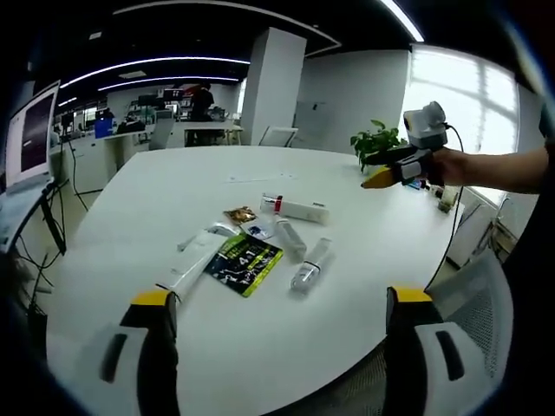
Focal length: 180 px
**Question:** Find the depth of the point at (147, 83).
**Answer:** 380 cm.

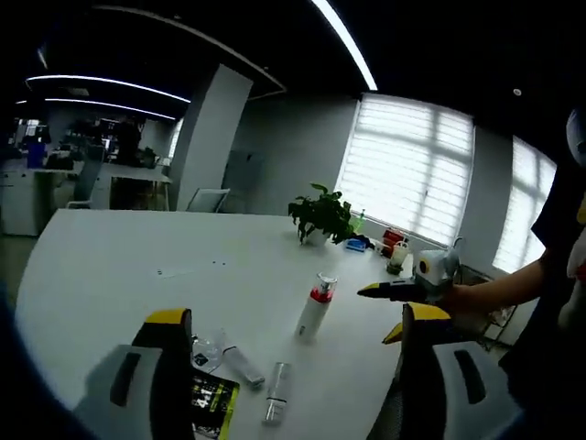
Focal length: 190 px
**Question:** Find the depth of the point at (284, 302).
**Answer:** 51 cm.

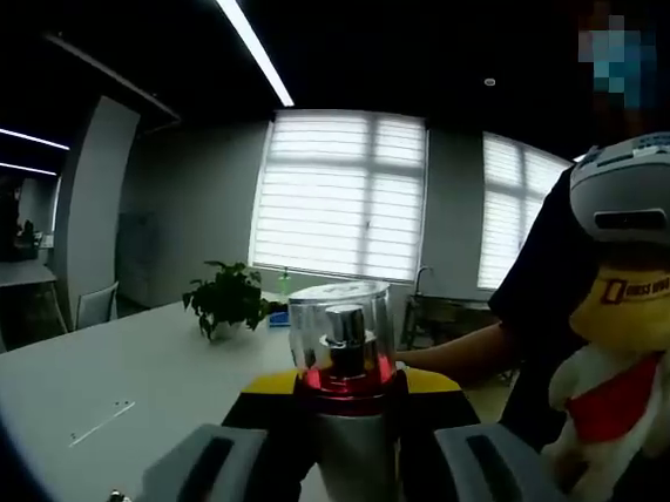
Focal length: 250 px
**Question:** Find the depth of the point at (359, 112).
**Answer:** 249 cm.

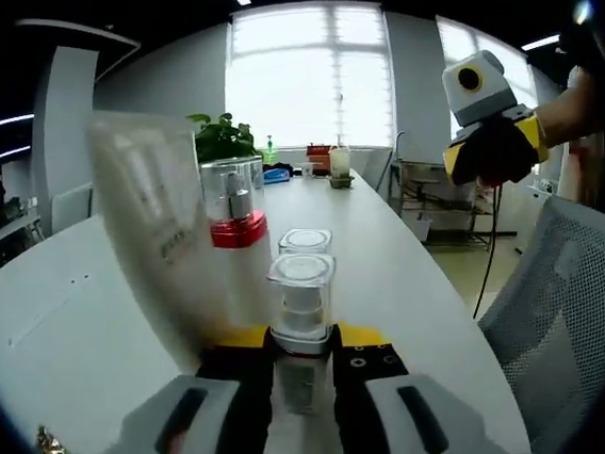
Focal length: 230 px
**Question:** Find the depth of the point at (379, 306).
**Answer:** 24 cm.

